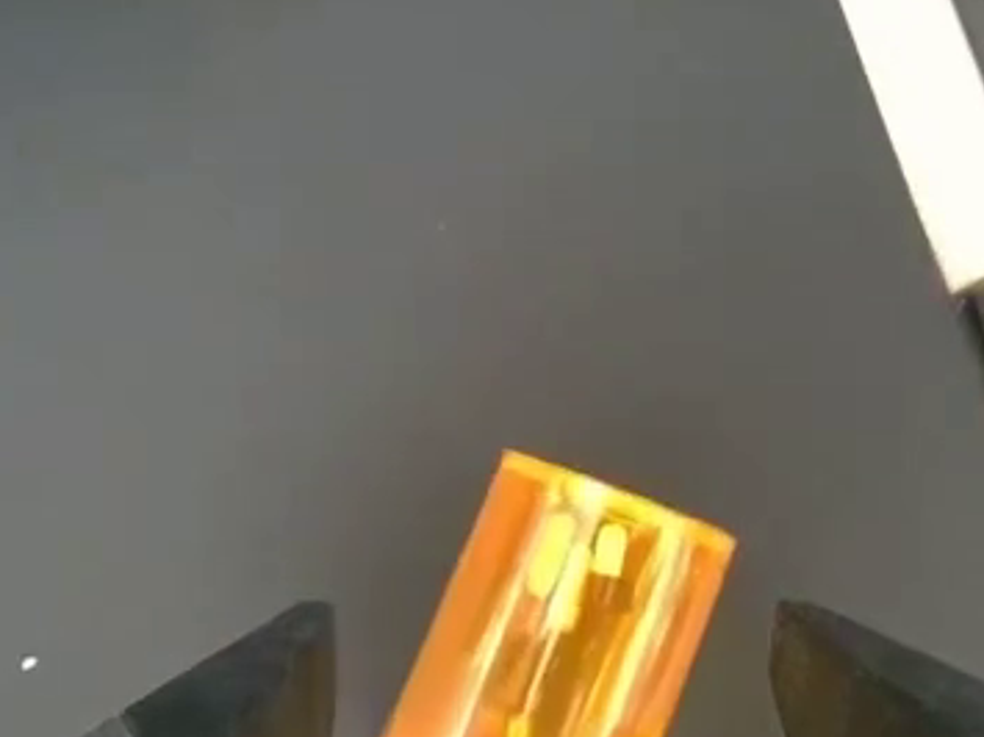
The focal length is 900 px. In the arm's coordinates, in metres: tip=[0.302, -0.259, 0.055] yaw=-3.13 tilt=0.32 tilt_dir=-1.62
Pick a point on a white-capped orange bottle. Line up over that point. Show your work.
White-capped orange bottle: at (552, 669)
Where the gripper would land: (541, 638)
Error right in the picture ~ 0.002 m
Error up in the picture ~ -0.004 m
Picture right, in the arm's axes = (cos(yaw), sin(yaw)) = (cos(-3.13), sin(-3.13)) = (-1.000, -0.012)
Picture up, in the arm's axes = (-sin(yaw), cos(yaw)) = (0.012, -1.000)
Move = error right * picture right + error up * picture up = 0.002 * (-1.000, -0.012) + (-0.004) * (0.012, -1.000) = (-0.002, 0.004) m
Target = tip + move = (0.302, -0.259) + (-0.002, 0.004) = (0.300, -0.255) m
Distance to move = sqrt((-0.002)**2 + 0.004**2) = 0.004 m
Lined up before the move (within 0.02 m)? 0.004 < 0.02, so yes
